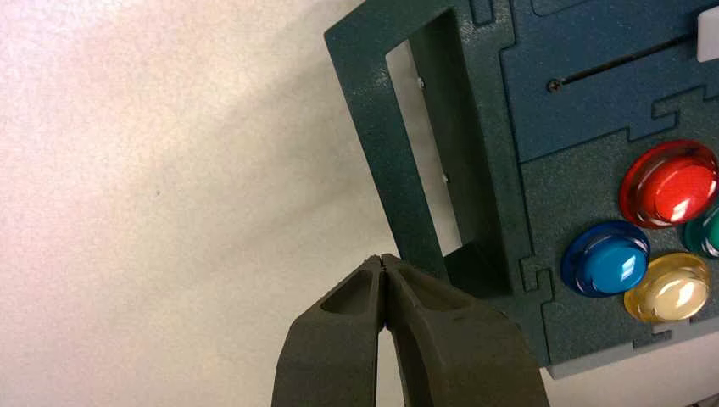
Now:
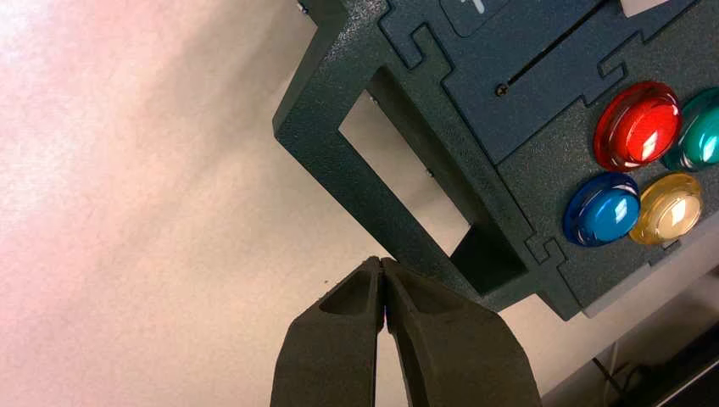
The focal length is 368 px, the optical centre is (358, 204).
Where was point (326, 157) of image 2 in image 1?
moved
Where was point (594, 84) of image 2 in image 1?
moved
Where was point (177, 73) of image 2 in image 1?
out of view
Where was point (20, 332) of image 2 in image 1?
[247, 114]
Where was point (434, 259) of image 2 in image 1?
moved
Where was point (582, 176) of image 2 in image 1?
moved
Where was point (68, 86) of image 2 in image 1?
out of view
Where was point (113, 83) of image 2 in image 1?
out of view
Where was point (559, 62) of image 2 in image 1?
moved
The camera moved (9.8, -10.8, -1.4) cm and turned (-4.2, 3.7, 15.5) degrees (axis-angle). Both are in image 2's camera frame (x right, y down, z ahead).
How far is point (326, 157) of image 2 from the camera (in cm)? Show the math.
Match in image 1: it moved, so can't triangulate
Depth ≈ 10.6 cm
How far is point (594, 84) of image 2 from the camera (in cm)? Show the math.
Match in image 1: it moved, so can't triangulate
Depth ≈ 11.3 cm
